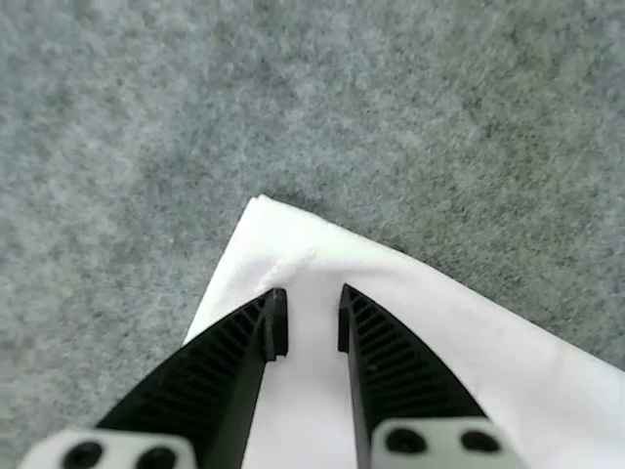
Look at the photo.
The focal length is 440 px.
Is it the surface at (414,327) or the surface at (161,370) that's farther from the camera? The surface at (414,327)
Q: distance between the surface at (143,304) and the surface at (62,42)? 6.7 cm
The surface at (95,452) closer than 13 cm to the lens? Yes
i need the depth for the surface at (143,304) 11.9 cm
